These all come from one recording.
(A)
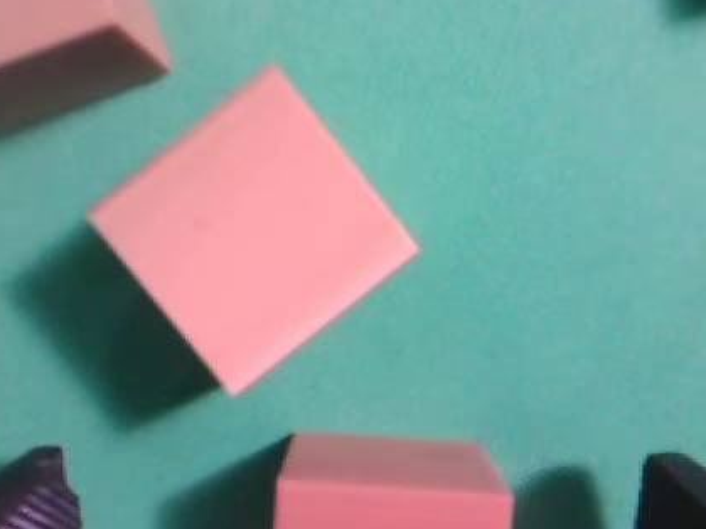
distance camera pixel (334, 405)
approx. 0.13 metres
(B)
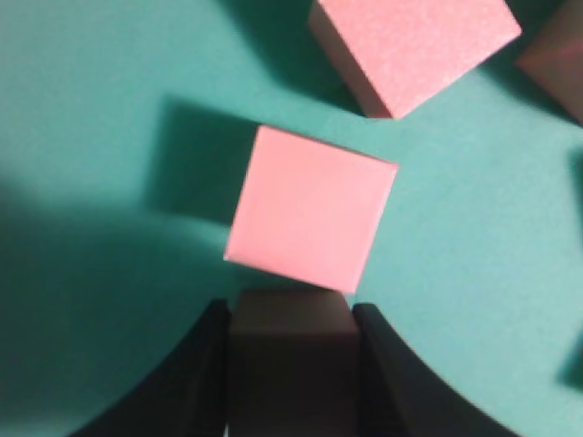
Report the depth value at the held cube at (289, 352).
approx. 0.10 metres
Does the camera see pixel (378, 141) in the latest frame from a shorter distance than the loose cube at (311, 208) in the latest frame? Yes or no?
no
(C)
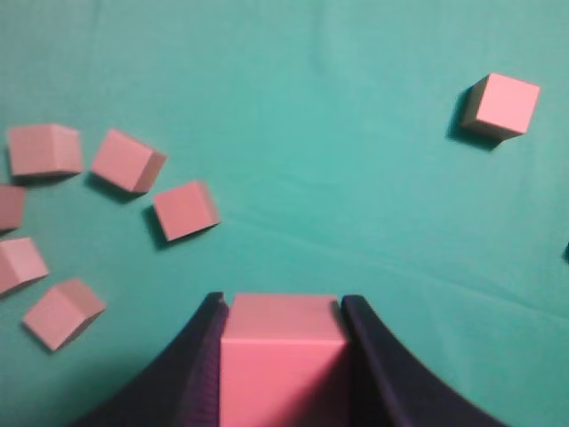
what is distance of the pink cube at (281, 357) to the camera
approx. 0.10 metres
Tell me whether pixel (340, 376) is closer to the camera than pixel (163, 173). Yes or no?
yes
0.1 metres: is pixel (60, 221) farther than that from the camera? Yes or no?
yes
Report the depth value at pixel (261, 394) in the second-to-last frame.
approx. 0.10 metres
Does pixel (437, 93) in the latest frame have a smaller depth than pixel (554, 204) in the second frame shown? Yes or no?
no
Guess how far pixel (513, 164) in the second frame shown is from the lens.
approx. 0.13 metres
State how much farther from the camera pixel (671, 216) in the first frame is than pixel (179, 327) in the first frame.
approx. 0.03 metres
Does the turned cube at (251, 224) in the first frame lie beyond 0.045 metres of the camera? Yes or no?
yes
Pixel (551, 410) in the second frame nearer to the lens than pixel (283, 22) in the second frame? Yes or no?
no
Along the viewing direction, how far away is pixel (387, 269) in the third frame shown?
approx. 0.30 metres
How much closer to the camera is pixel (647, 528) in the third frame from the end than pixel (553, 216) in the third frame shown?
0.18 metres
